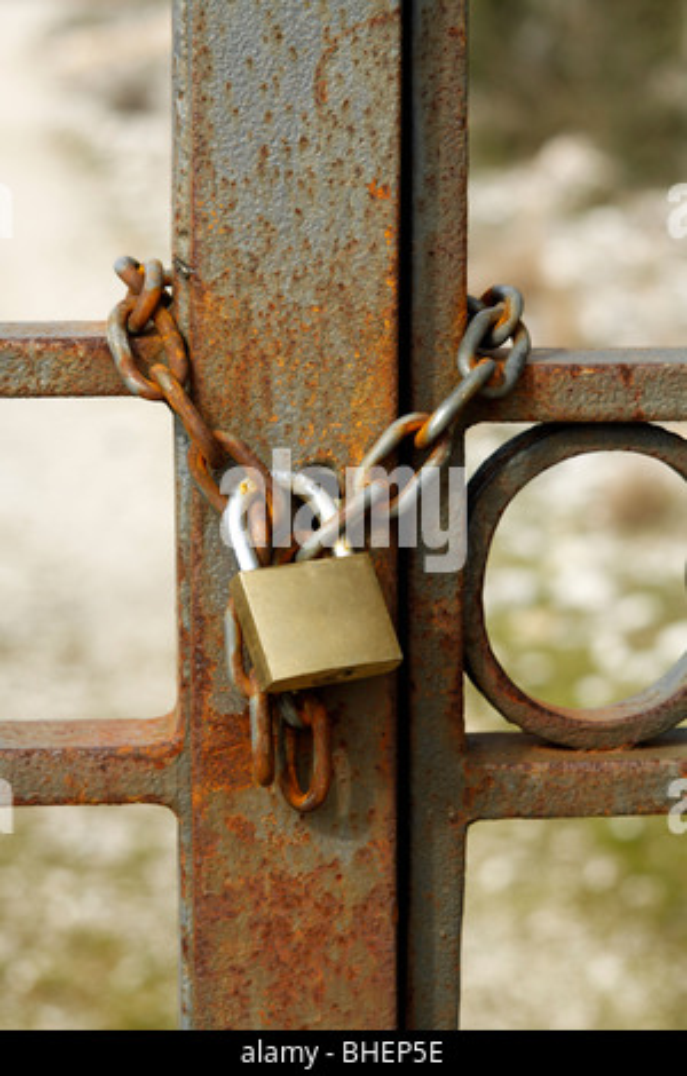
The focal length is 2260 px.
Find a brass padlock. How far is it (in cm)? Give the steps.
Pixel: (310, 610)
Edges: (230, 497), (360, 678)
Apparent size = √((360 - 230)² + (678 - 497)²) = 223 px
Physical size ≈ 6.2 cm
Depth = focal length · physical size / apparent size = 2260 · 6.2 / 223 = 62.8 cm
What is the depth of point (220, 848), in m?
0.695
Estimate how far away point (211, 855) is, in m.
0.695
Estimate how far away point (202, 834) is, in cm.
69.4
